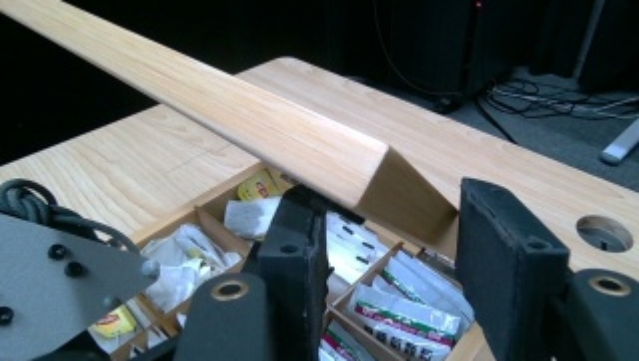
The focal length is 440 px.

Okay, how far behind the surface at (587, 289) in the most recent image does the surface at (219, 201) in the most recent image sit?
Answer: 281mm
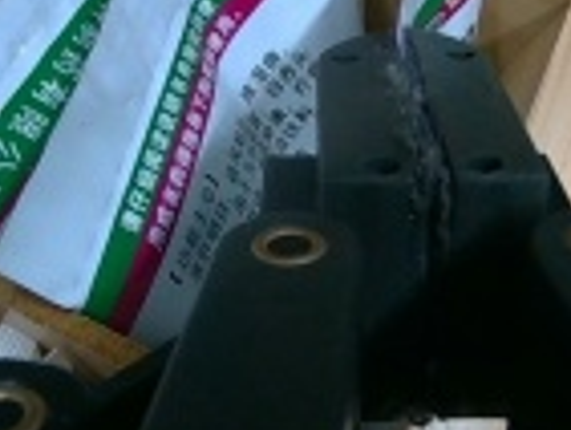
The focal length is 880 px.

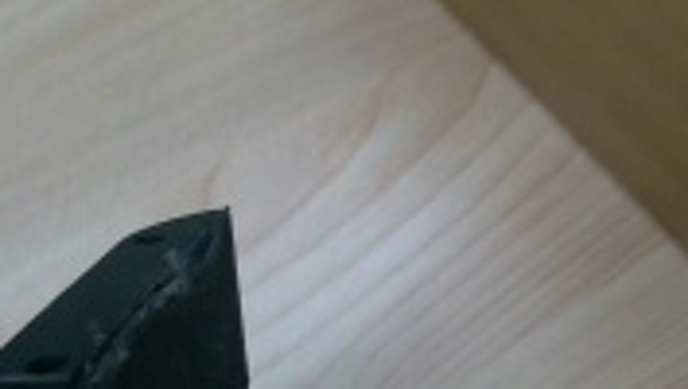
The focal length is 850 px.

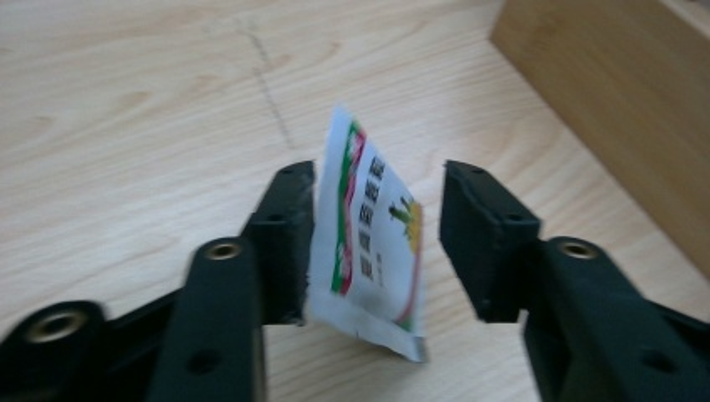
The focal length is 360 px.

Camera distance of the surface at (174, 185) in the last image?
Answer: 176mm
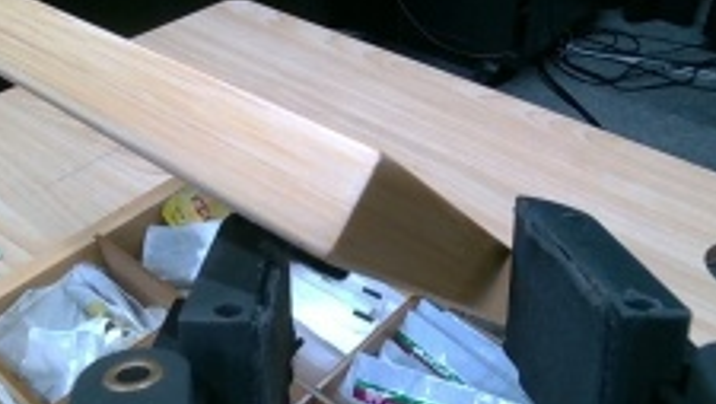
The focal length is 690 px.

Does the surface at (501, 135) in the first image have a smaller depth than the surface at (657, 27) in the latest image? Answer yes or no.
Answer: Yes
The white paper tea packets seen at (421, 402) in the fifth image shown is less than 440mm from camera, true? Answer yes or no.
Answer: Yes
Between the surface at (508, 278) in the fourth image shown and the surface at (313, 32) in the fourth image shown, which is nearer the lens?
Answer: The surface at (508, 278) in the fourth image shown
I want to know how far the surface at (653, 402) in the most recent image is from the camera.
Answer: 73mm
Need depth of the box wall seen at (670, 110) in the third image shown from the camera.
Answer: 182mm
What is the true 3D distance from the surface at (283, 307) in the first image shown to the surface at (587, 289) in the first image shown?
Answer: 49mm
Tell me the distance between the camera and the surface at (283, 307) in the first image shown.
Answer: 75mm
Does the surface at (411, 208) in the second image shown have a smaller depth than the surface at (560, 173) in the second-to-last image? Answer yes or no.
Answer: Yes
